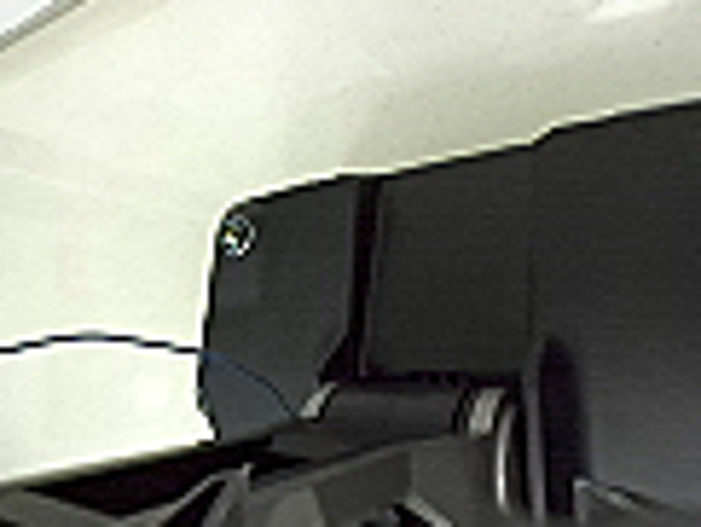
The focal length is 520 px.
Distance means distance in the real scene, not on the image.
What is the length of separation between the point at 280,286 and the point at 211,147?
0.64 meters

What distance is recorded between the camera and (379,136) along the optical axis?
3.031ft

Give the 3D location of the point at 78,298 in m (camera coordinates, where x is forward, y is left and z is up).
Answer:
(1.357, 0.708, -0.091)

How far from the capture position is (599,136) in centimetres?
45.7

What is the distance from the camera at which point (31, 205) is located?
4.872 feet

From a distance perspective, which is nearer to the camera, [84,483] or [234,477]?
[234,477]

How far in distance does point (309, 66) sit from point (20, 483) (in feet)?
3.06

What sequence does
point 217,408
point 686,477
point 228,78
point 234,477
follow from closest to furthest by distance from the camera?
point 234,477, point 686,477, point 217,408, point 228,78

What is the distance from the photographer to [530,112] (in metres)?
0.79

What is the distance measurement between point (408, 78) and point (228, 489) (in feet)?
2.84

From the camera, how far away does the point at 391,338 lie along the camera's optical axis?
56.6 cm

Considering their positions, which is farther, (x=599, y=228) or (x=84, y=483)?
(x=599, y=228)

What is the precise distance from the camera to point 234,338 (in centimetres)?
65.5

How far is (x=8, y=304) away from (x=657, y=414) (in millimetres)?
1662

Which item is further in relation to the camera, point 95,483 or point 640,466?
point 640,466

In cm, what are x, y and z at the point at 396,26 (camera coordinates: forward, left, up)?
(93.5, -8.3, 42.4)

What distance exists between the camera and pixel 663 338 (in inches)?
16.17

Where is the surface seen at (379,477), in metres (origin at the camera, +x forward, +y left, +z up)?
(0.298, -0.017, -0.122)

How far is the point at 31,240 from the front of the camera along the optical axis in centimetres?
147.3

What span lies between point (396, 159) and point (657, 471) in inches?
24.60

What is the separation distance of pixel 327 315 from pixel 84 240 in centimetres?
105.6

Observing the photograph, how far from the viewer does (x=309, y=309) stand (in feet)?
1.97

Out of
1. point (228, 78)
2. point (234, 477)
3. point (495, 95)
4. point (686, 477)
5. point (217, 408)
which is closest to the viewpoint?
point (234, 477)
